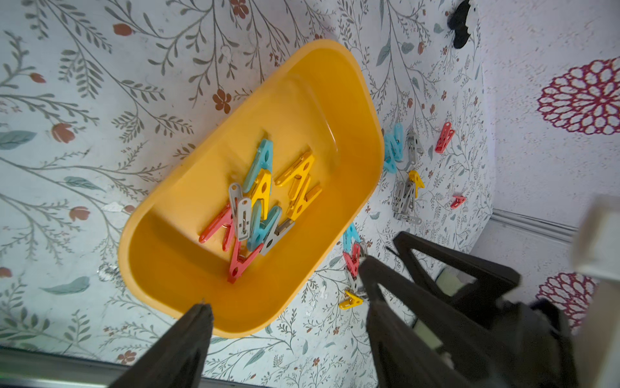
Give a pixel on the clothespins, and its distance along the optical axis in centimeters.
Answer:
[258,209], 23.0 centimeters

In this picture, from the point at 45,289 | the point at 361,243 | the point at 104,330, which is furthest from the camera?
the point at 361,243

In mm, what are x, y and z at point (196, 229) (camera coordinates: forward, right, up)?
(211, -95, -34)

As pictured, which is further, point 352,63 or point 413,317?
point 413,317

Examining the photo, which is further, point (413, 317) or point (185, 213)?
point (413, 317)

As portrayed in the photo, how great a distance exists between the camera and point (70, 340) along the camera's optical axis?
0.18 meters

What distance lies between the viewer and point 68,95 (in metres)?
0.14

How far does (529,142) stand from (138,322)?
858 millimetres

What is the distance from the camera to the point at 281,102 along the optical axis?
225mm

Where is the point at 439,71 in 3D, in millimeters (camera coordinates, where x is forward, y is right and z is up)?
(381, 255, 199)

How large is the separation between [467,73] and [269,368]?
622mm

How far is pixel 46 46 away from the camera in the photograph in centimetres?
13.2

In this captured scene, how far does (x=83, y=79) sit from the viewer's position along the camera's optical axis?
0.480 ft

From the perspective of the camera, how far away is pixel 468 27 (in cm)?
36.0

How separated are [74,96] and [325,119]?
0.22 m

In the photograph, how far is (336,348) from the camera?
0.43m

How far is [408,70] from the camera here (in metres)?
0.33

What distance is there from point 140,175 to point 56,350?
0.15 m
